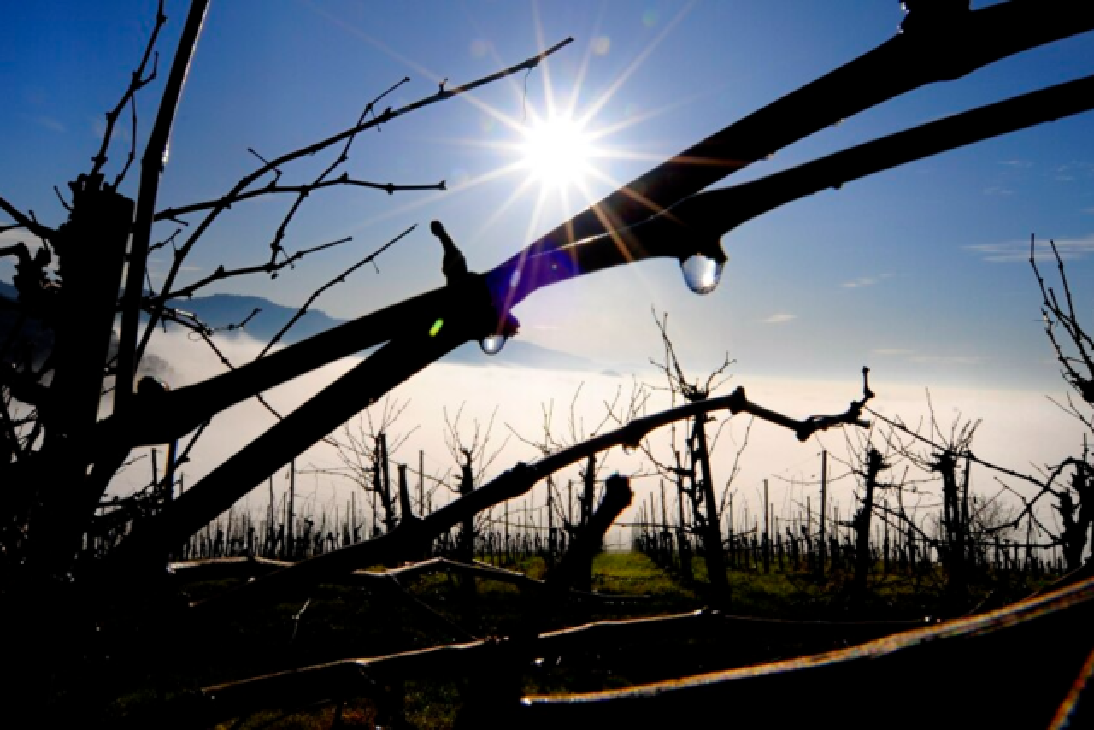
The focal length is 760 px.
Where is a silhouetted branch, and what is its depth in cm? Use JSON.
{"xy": [435, 520], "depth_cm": 38.8}
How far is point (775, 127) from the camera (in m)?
0.31
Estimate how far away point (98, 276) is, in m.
0.49
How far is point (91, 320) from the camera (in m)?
0.48
